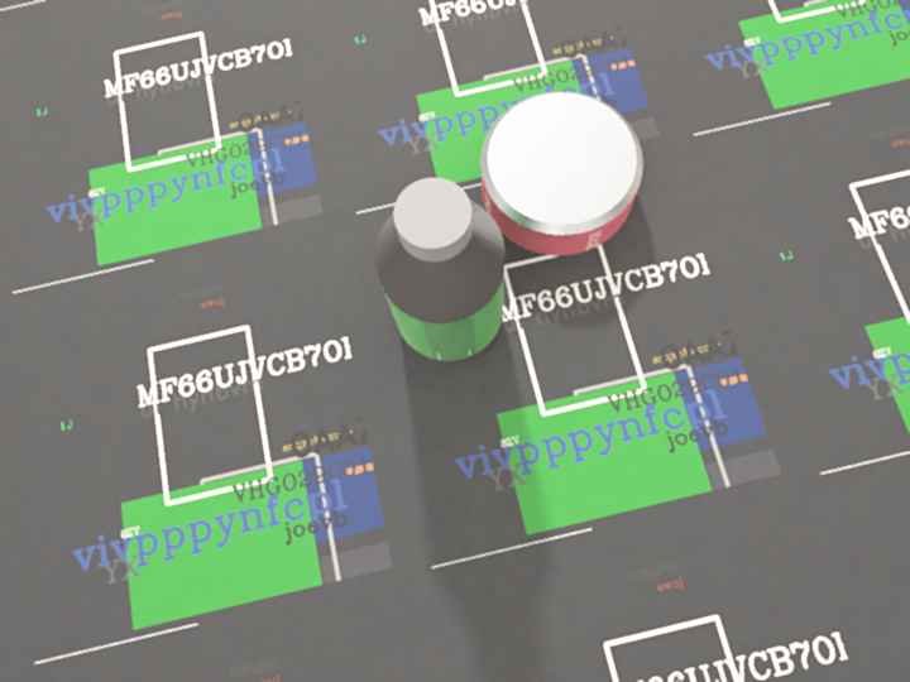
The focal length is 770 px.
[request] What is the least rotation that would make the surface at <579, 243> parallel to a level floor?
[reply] 90°
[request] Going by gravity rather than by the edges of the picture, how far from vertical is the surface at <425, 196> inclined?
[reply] 90°
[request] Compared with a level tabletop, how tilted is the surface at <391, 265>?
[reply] 59°
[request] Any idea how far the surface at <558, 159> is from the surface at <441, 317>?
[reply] 5 inches
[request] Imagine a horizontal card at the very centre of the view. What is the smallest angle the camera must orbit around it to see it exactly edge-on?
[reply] 73°
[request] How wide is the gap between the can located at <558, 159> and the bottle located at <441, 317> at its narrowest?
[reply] 1 inch
